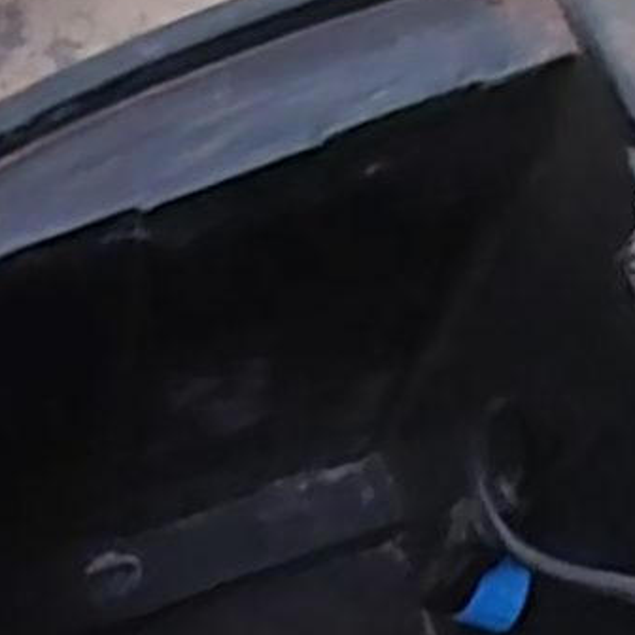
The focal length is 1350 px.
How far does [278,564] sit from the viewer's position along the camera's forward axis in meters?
0.618

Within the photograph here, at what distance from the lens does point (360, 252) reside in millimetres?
435

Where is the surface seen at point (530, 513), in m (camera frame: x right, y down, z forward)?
(0.071, 0.064, 0.449)

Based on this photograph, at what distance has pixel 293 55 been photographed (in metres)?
0.368

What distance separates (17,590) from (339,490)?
0.145 metres

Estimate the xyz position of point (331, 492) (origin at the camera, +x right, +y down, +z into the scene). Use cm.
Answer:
(0.7, 7.9, 62.8)

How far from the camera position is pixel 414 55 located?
36.3cm

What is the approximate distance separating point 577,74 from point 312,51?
0.240 ft

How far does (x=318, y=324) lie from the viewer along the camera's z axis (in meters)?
0.476

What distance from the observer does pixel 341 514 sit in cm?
62.5

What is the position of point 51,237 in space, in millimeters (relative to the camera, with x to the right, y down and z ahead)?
(-68, -21, 355)

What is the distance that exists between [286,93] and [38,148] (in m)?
0.067

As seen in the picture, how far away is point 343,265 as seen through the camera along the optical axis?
442 millimetres

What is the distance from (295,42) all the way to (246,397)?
0.170 metres

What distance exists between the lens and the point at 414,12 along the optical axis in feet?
1.204

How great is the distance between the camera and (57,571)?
1.933 ft
